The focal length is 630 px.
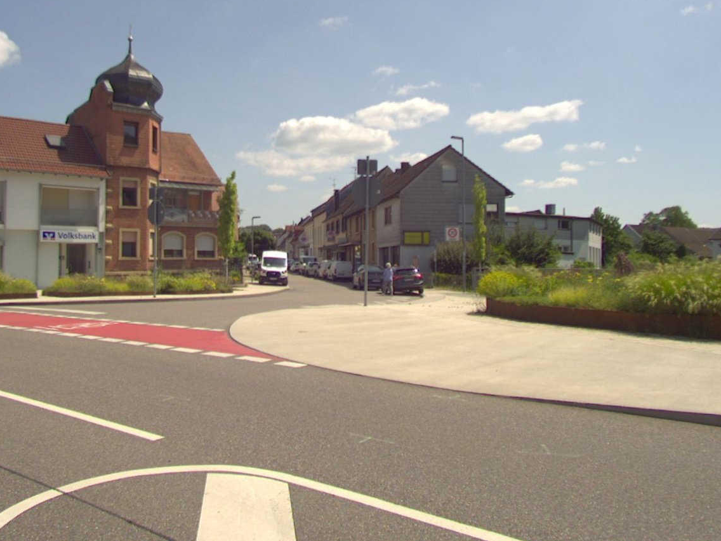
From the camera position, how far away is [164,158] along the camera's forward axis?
40752mm

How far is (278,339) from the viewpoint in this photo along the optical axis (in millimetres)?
11163

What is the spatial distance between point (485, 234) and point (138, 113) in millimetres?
21544

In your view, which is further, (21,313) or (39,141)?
(39,141)

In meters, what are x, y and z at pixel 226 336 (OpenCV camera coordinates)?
(-2.42, 1.18, 11.32)

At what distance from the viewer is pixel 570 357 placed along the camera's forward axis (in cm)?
911

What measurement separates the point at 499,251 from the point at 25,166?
1156 inches

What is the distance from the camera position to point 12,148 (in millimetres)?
31021

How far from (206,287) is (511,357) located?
872 inches

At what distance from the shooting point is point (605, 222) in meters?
80.9

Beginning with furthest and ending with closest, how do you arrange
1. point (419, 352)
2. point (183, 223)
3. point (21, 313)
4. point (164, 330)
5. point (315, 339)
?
point (183, 223) > point (21, 313) > point (164, 330) > point (315, 339) > point (419, 352)

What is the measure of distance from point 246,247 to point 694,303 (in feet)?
192

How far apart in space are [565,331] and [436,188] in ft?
117

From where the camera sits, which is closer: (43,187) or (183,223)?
(43,187)

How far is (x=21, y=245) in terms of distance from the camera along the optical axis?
30.4 m

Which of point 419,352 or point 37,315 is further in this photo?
point 37,315

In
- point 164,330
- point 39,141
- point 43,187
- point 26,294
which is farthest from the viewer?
point 39,141

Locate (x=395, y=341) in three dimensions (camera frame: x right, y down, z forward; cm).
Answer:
(54, 111, 1058)

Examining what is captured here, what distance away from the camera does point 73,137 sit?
35.3 metres

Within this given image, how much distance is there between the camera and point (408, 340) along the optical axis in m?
10.8

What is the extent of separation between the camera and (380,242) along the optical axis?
169 feet

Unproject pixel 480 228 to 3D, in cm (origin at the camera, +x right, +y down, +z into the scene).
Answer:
(706, -249, 3932)

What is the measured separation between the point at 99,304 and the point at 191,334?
435 inches
